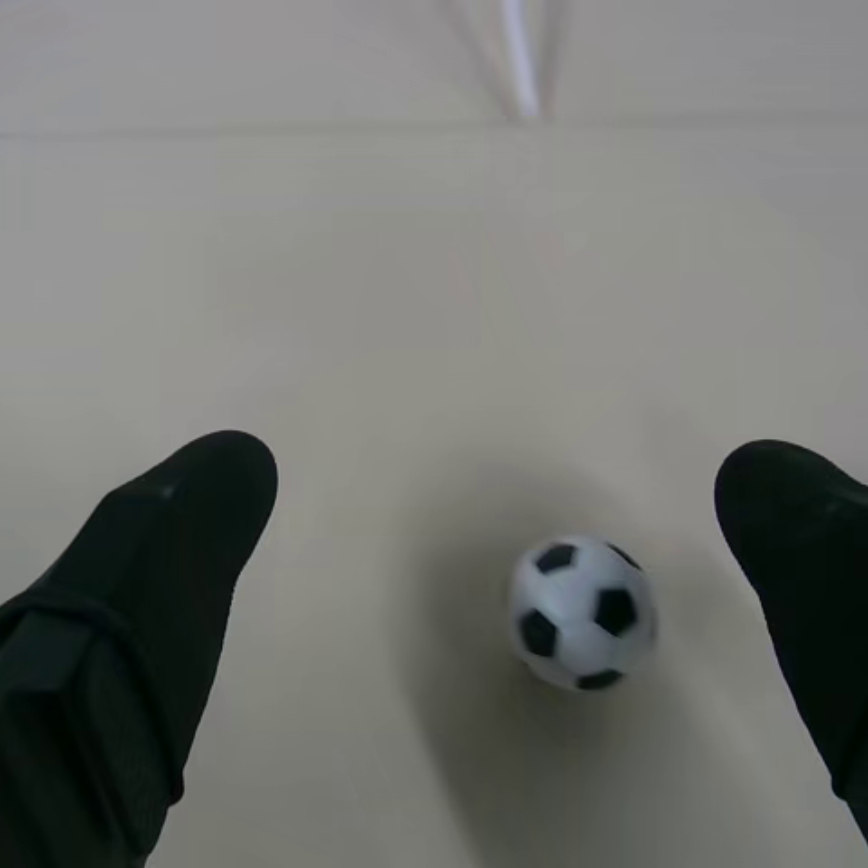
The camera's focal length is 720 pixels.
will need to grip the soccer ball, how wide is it ~0.9 in
